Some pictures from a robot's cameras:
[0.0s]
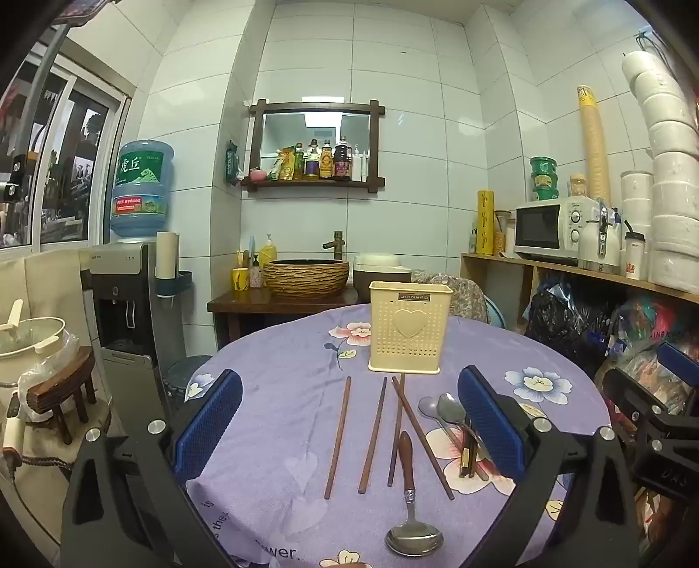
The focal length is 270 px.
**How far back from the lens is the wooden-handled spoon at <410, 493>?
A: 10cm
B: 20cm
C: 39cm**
B

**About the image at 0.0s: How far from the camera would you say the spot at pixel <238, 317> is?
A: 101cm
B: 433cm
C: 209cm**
A

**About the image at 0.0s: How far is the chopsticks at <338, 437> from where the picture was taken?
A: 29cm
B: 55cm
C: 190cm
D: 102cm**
A

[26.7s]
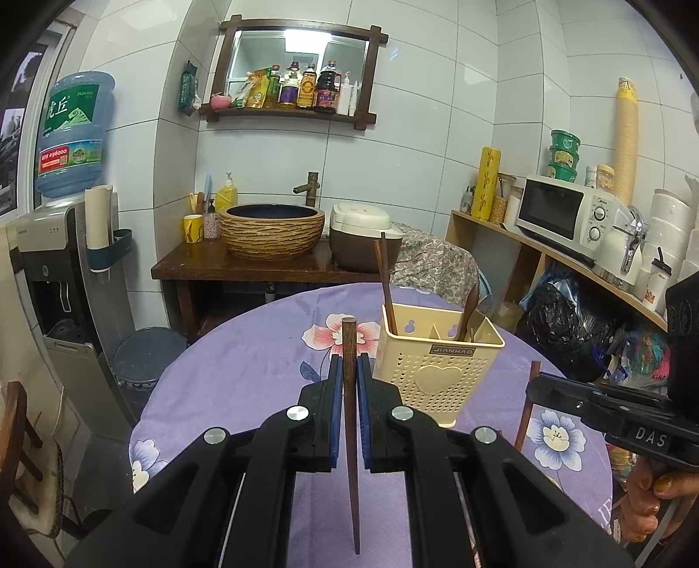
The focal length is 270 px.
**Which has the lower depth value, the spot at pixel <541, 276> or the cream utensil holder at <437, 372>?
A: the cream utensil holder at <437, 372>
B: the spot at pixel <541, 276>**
A

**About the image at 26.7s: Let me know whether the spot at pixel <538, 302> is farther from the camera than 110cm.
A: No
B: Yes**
A

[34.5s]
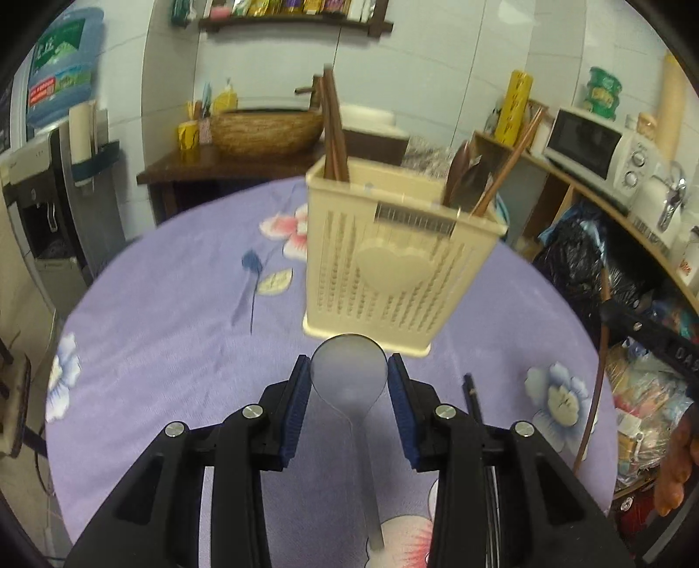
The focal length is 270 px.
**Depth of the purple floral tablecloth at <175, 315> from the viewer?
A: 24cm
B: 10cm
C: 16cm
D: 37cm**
A

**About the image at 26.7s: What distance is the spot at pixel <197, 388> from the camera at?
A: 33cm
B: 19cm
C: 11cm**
A

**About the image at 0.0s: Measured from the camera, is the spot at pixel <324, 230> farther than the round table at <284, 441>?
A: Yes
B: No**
A

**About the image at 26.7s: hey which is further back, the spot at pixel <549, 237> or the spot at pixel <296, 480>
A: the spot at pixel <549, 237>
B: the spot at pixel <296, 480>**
A

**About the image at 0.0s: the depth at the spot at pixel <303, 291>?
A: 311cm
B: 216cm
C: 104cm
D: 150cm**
C

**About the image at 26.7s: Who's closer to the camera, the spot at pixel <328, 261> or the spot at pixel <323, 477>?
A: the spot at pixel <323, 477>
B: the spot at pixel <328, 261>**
A

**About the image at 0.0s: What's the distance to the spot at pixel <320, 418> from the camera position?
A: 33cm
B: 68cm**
A

